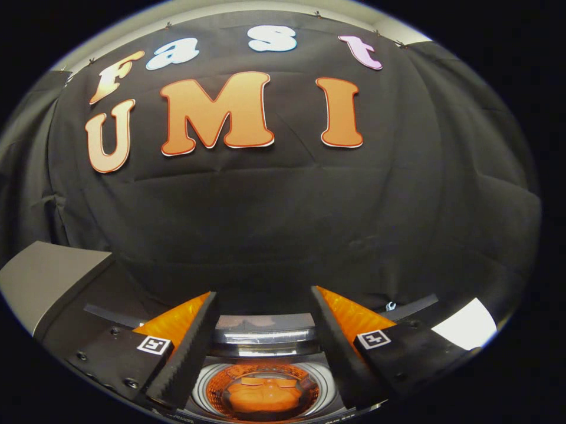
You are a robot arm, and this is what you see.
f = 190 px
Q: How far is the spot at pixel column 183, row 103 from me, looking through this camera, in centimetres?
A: Approximately 48.4 centimetres.
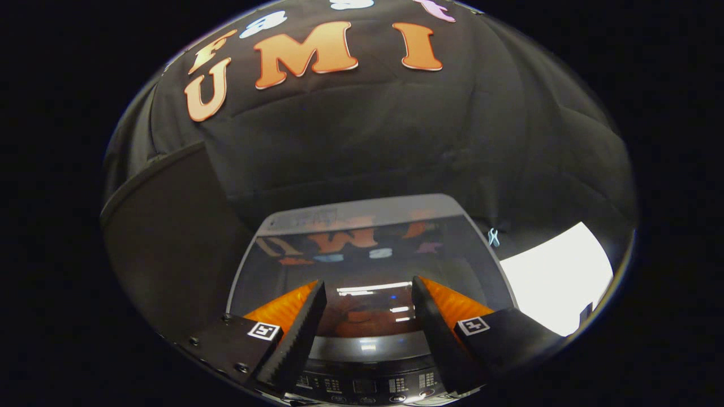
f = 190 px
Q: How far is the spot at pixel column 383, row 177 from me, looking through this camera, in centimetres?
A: Approximately 73.4 centimetres.
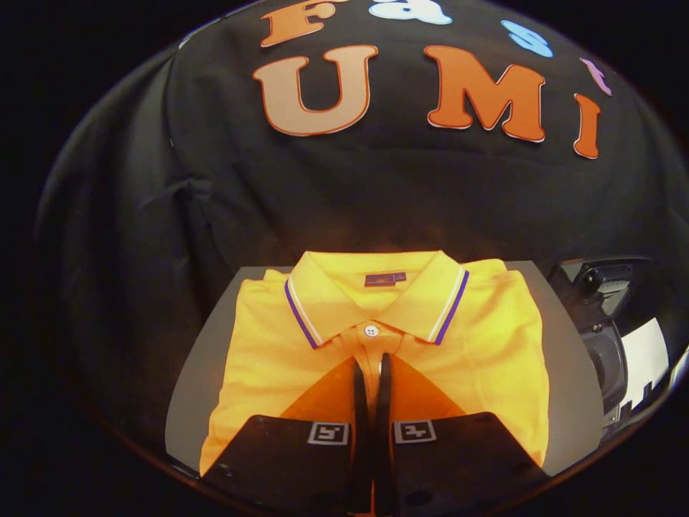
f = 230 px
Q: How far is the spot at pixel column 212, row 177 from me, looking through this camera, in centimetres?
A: Approximately 58.1 centimetres.
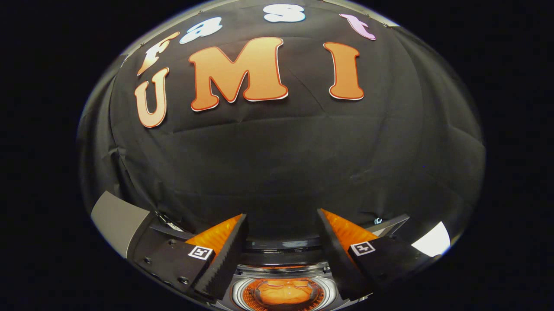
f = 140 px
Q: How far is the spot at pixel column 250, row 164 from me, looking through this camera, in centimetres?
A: Approximately 59.5 centimetres.
